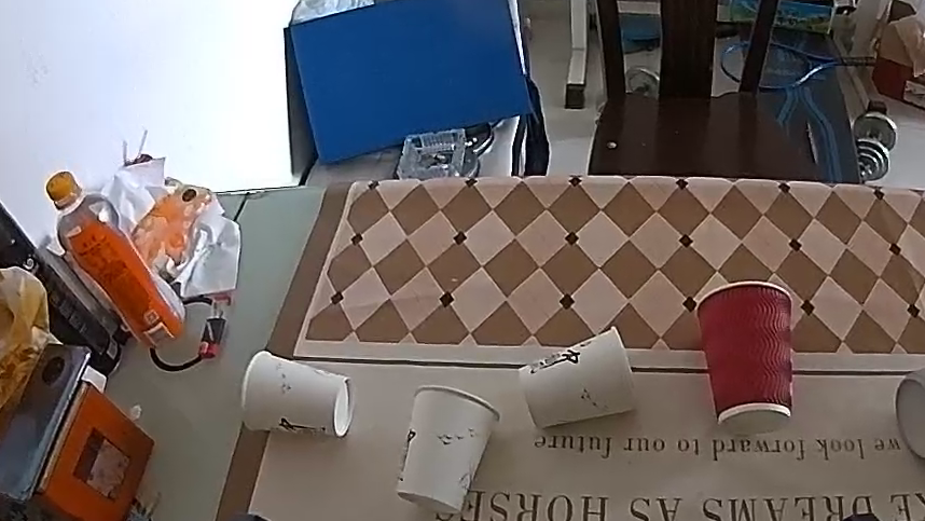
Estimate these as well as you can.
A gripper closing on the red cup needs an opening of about 75 millimeters.
